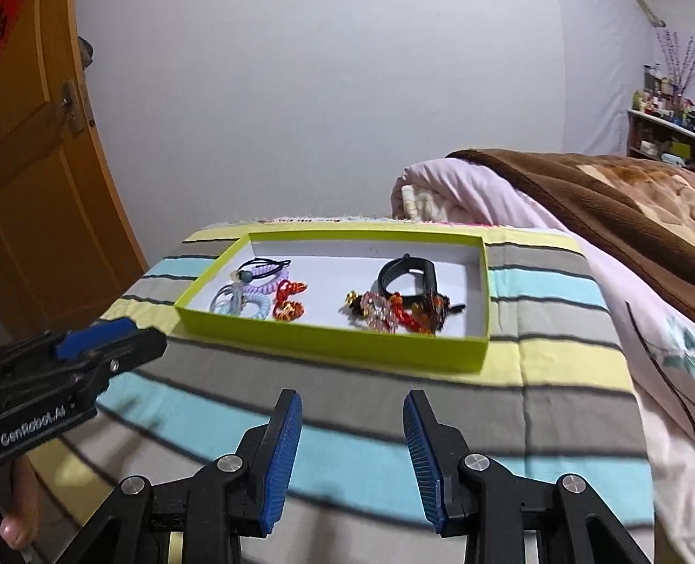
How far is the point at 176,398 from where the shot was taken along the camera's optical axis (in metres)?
0.239

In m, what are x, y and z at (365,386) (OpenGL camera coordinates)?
(0.013, -0.075, -0.229)

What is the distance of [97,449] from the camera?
7.72 inches

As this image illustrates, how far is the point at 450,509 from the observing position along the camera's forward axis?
61 mm

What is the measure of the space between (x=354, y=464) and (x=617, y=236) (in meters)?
0.569

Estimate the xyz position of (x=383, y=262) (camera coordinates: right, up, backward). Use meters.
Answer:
(0.040, 0.021, -0.362)

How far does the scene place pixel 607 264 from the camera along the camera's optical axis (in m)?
0.363

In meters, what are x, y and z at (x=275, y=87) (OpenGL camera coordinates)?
(-0.270, 0.745, -1.084)

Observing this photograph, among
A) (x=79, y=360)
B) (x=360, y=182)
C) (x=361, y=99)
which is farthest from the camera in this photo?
(x=360, y=182)

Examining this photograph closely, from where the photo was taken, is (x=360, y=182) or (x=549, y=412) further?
(x=360, y=182)

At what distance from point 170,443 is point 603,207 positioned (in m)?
0.696

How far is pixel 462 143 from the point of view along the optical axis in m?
1.353

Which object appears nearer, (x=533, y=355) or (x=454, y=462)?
(x=454, y=462)

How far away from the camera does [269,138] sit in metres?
1.188

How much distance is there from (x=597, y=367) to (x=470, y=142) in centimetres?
140.8

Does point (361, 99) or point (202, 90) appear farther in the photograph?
point (361, 99)

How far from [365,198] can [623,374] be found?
4.277 feet

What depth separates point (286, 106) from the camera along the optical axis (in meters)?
1.135

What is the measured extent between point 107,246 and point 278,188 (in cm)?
70.4

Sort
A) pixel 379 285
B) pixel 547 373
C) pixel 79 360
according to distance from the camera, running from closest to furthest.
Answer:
pixel 79 360, pixel 547 373, pixel 379 285

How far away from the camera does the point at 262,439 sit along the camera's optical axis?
8.7 cm

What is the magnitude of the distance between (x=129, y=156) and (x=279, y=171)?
0.640 m

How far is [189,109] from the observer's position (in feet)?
3.437
